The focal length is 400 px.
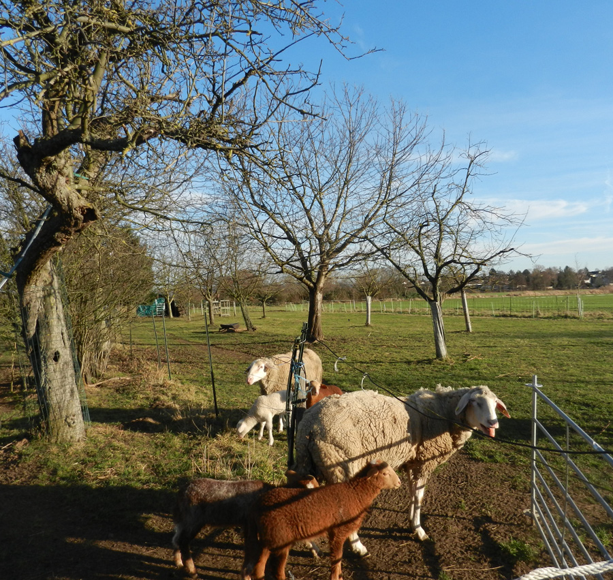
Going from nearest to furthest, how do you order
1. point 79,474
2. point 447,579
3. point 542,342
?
1. point 447,579
2. point 79,474
3. point 542,342

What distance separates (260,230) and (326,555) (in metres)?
10.4

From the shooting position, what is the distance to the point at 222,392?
9531mm

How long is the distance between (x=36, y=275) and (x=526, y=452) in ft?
25.4

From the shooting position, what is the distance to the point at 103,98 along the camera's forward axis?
4.99m

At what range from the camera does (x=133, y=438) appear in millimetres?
6504

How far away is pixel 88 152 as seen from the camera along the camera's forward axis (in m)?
6.09

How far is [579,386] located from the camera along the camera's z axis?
9.45 m

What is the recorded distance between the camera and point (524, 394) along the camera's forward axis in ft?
29.4

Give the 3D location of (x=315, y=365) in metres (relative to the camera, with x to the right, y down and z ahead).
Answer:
(0.18, 1.62, 8.60)

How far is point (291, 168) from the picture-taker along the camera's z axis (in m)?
6.70

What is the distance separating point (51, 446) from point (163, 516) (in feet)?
8.53

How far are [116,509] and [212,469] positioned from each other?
1168mm

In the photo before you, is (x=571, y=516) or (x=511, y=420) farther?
(x=511, y=420)

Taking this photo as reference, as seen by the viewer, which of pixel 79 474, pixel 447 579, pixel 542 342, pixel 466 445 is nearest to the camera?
pixel 447 579

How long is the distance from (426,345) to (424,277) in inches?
158

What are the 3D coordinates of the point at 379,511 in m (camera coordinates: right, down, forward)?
(0.85, 2.59, 4.70)

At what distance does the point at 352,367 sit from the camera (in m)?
11.7

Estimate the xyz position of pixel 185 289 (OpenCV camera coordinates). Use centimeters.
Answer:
(-581, -3, 1930)

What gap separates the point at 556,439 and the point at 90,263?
10.0 m

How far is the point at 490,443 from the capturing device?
21.3ft

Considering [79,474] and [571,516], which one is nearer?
[571,516]
